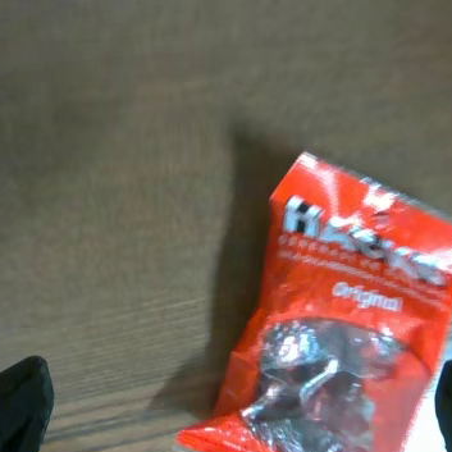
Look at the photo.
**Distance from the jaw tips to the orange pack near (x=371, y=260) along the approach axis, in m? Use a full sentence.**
Looking down the gripper's axis, the fingertips are behind the orange pack near (x=371, y=260) by 0.102 m.

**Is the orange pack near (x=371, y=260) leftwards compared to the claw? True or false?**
false

